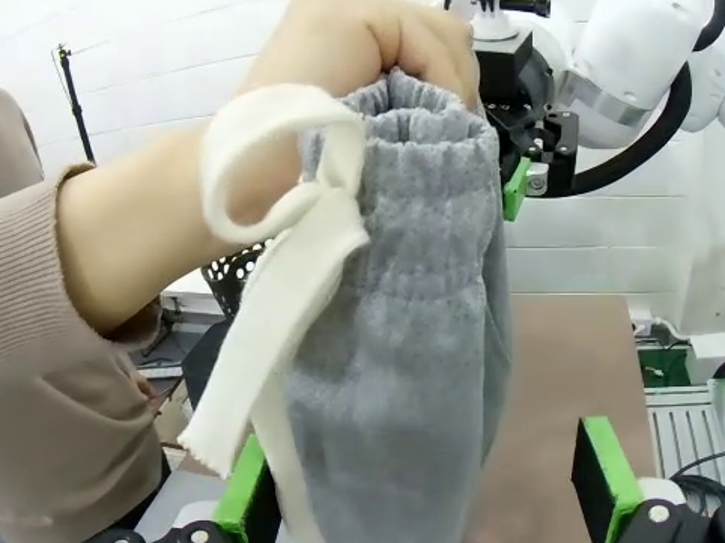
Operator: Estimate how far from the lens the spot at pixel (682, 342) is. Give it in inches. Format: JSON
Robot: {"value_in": 64.7}
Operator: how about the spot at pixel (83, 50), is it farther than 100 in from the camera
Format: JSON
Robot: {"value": false}
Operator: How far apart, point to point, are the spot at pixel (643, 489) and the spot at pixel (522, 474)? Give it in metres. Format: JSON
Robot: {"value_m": 0.525}
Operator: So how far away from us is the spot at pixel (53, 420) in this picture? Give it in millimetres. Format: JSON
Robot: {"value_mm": 538}
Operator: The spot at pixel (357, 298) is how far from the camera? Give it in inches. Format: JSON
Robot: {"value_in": 5.1}
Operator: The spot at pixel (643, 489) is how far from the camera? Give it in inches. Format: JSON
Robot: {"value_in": 3.8}
